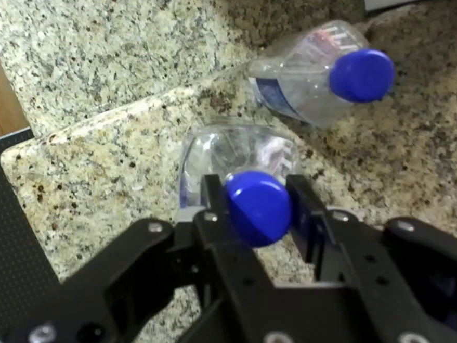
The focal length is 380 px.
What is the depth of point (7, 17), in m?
0.464
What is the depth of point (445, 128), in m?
0.402
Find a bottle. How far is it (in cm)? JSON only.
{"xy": [317, 73], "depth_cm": 23.8}
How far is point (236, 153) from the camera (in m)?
0.181
